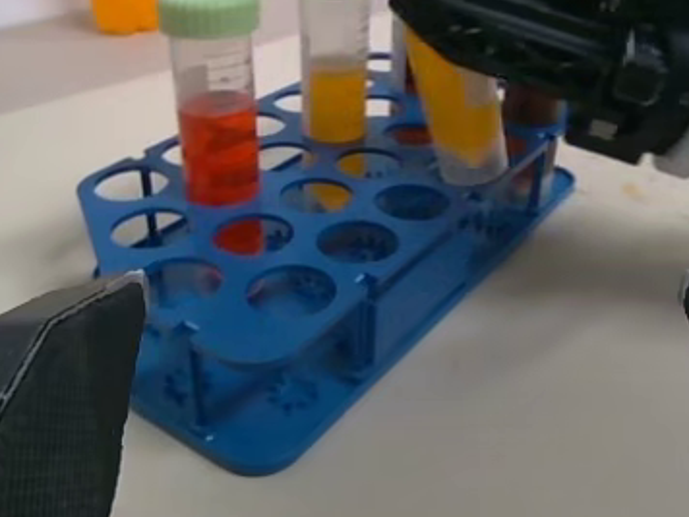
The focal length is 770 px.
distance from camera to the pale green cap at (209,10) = 23.6 centimetres
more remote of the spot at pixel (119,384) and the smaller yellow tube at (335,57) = The smaller yellow tube at (335,57)
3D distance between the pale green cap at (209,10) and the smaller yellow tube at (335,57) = 7.9 centimetres
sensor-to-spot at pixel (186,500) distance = 22.2 centimetres
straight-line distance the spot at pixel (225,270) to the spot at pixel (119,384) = 15.2 centimetres
